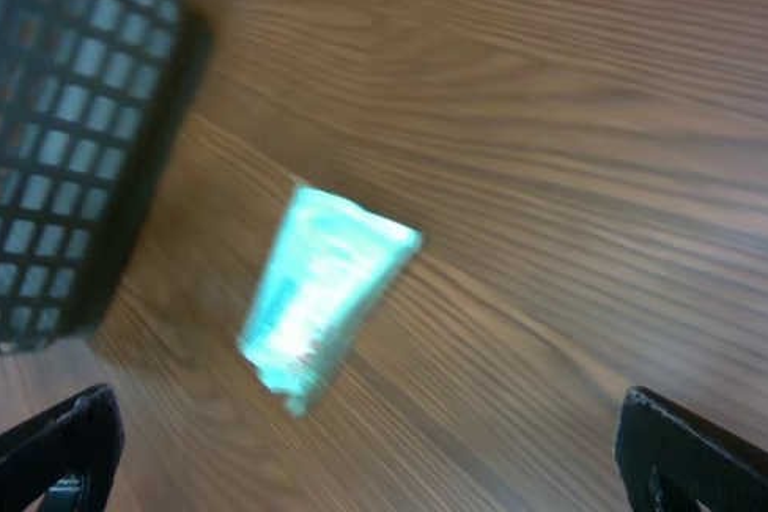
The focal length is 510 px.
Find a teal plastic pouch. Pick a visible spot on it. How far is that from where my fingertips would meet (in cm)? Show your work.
Where the fingertips would meet: pixel (365, 414), depth ≈ 9.5 cm
Teal plastic pouch: pixel (345, 249), depth ≈ 29.3 cm
Ahead = object depth - fingertip depth = 29.3 - 9.5 = 19.8 cm
Right of the fingertips ≈ -1.2 cm
Down from the fingertips ≈ -2.1 cm
Straight-line distance = √(ahead² + right² + down²) = √(19.8² + (-1.2)² + (-2.1)²) = 19.9 cm
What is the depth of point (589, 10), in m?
0.262
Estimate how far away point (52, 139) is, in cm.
37.8
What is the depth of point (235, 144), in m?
0.411
